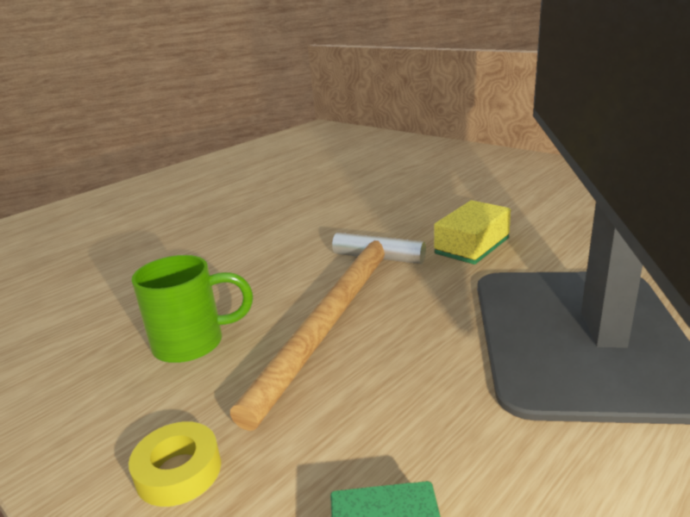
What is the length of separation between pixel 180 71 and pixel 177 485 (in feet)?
8.42

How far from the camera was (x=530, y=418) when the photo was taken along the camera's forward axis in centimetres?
42.6

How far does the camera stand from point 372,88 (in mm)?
1219

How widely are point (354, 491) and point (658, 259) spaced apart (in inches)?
8.97

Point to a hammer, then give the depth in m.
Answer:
(321,320), 0.532 m

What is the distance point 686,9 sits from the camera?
292mm

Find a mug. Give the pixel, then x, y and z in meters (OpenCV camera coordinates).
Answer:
(184, 307), at (-0.143, 0.043, 0.507)

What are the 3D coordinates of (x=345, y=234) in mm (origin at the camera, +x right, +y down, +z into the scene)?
(1, -29, 694)

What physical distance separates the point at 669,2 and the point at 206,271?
40.1cm

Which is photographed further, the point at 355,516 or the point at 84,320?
the point at 84,320

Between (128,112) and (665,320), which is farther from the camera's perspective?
(128,112)

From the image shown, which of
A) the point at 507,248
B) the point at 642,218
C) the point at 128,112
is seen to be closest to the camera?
the point at 642,218

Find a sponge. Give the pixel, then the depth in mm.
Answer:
[472,232], 640 mm

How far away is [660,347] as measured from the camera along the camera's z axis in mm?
480

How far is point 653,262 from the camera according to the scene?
1.116ft

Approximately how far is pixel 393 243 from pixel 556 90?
0.24 m

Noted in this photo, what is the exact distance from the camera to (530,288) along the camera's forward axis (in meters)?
0.58

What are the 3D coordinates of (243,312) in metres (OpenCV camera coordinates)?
(-0.098, 0.052, 0.549)

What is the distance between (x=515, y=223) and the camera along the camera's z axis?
2.455 ft

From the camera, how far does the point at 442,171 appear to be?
95.9 centimetres
